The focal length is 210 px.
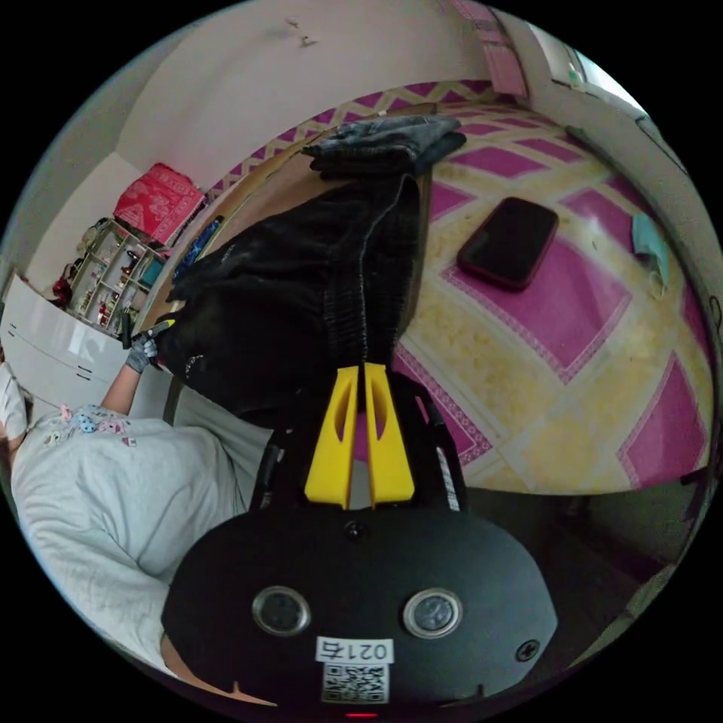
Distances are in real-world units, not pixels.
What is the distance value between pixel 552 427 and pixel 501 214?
344mm

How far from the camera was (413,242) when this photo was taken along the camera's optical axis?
0.317 metres

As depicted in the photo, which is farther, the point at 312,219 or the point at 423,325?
the point at 312,219

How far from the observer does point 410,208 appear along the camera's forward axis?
13.54 inches

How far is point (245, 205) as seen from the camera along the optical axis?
895mm

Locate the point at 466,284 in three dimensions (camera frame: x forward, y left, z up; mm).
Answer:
(278, -146, 124)

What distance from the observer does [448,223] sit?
12.62 inches

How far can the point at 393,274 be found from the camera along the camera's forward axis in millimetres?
314

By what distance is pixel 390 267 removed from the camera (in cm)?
32.0

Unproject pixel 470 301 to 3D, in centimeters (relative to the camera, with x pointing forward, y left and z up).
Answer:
(26.9, -14.5, 9.5)

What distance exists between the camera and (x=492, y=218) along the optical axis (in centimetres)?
27.3

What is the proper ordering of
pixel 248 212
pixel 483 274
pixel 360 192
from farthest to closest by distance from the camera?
pixel 248 212
pixel 360 192
pixel 483 274

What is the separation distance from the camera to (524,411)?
0.675 ft

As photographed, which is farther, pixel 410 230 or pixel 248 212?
pixel 248 212

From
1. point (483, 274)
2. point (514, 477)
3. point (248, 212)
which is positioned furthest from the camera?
point (248, 212)

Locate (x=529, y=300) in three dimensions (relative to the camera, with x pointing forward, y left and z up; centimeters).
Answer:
(23.0, -22.1, 9.4)

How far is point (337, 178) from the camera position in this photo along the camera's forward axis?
51.9 cm

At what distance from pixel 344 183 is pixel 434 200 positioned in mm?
325

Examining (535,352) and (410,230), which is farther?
(410,230)

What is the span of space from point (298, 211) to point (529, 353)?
62.0cm

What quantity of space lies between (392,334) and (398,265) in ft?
0.403

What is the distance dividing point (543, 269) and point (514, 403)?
20.4 cm

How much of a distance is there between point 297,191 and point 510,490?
1.028m
